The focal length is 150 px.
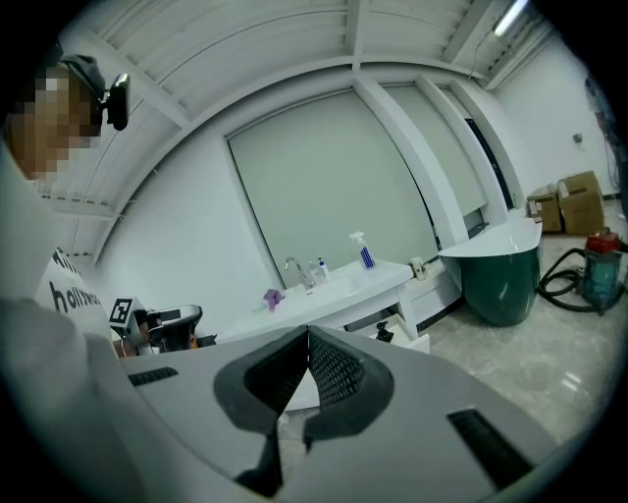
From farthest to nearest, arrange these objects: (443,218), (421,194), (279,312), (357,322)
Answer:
(421,194)
(443,218)
(279,312)
(357,322)

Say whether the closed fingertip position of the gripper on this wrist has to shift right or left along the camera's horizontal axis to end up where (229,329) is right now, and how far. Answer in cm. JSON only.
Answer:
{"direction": "left", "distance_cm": 46.9}

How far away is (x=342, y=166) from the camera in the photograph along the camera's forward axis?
1.216m

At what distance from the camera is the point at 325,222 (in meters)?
1.250

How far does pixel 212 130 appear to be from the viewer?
111.6 cm

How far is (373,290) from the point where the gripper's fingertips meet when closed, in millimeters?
536

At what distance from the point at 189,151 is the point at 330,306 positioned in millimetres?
1993

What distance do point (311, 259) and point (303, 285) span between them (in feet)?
0.954

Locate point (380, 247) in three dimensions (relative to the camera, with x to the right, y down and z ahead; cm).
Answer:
(61.1, -6.0, 123.8)

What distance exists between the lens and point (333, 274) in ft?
3.429

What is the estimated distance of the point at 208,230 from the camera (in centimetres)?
114.8

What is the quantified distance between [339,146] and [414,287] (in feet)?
4.614

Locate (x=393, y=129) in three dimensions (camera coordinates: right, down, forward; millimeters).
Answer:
(800, -1201, 1071)

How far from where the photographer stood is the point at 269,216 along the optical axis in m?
1.278

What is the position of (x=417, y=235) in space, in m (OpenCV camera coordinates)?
(1.000, -0.174, 1.215)

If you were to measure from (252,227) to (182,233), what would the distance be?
78.2cm

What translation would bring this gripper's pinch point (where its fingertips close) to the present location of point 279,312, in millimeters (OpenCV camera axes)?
(-199, 331, 812)

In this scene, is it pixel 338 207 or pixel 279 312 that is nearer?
pixel 279 312

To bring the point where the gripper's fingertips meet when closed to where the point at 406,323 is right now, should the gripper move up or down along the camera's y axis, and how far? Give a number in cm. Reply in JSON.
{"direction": "down", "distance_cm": 28.0}

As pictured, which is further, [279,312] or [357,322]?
[279,312]

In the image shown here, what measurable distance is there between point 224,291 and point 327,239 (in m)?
0.998

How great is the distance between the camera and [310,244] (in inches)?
49.86

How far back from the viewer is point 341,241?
125.0 cm

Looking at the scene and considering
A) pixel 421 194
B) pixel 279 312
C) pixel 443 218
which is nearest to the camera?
pixel 279 312

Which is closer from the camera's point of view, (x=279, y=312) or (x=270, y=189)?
(x=279, y=312)

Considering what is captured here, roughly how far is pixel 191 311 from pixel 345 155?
1515mm

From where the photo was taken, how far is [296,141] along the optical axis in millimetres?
1228
